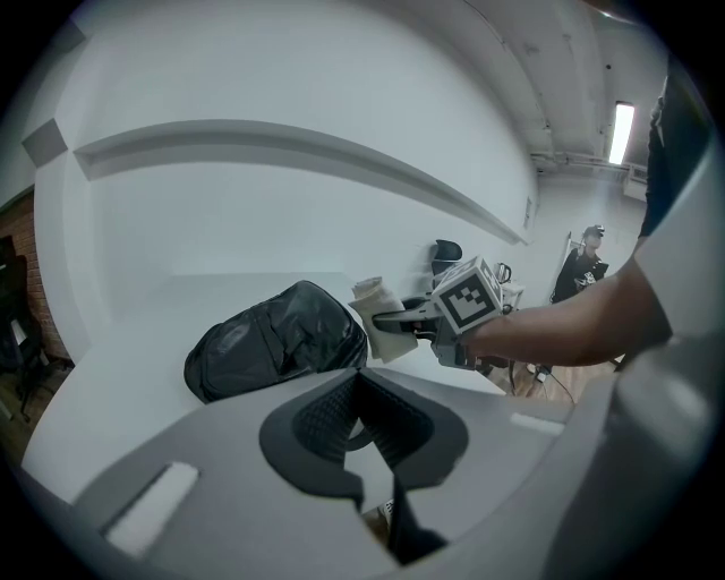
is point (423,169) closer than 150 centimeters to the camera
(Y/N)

Y

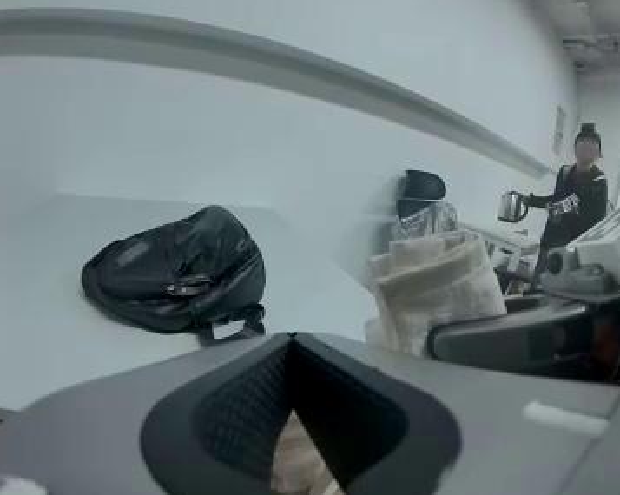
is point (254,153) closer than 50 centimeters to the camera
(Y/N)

N

